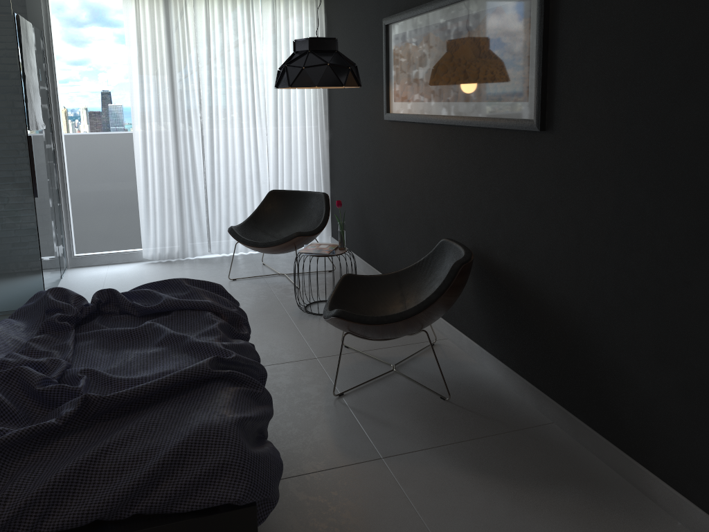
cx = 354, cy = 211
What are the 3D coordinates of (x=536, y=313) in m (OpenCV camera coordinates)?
(0.87, 0.49, 2.92)

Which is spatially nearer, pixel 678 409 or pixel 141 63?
pixel 678 409

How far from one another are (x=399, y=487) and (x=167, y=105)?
4.27 m

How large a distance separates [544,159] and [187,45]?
12.7 ft

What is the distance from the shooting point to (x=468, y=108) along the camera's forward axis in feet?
11.1

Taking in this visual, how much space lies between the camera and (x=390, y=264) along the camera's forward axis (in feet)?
15.6

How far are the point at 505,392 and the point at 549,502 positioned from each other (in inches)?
34.2

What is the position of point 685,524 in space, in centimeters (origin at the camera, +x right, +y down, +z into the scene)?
(116, 109, 214)

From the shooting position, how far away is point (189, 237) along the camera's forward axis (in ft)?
19.2

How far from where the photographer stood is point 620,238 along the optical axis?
7.71ft

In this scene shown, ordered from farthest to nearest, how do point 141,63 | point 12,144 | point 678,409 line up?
point 141,63 > point 12,144 > point 678,409

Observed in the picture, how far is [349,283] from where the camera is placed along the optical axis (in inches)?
143

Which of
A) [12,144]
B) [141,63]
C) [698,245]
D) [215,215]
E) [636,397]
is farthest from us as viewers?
[215,215]

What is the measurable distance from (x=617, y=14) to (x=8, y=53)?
12.6 ft

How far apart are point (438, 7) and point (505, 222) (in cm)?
137

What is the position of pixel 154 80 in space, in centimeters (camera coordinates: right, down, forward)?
(-181, -118, 552)

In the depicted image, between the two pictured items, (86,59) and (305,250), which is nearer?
(305,250)

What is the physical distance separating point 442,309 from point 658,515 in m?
1.23

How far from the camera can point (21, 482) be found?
168cm

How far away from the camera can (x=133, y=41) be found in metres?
5.43

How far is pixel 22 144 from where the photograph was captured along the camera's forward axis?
4275 millimetres

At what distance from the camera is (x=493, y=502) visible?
2284 mm

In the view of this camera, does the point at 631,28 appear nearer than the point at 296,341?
Yes
